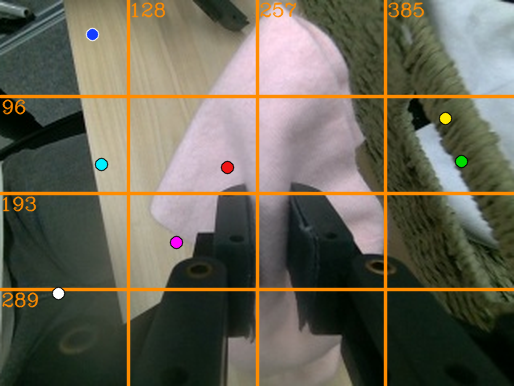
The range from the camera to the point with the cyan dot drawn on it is 10.4 inches.
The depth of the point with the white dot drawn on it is 13.5 inches.
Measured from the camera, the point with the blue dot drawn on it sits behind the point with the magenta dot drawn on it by 2.4 inches.
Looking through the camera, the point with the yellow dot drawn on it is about 4.4 inches away.
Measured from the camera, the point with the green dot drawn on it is 4.3 inches away.
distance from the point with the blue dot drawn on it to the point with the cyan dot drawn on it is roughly 4.9 inches
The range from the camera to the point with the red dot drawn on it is 3.9 inches.
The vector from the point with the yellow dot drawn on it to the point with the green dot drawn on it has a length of 0.6 inches.
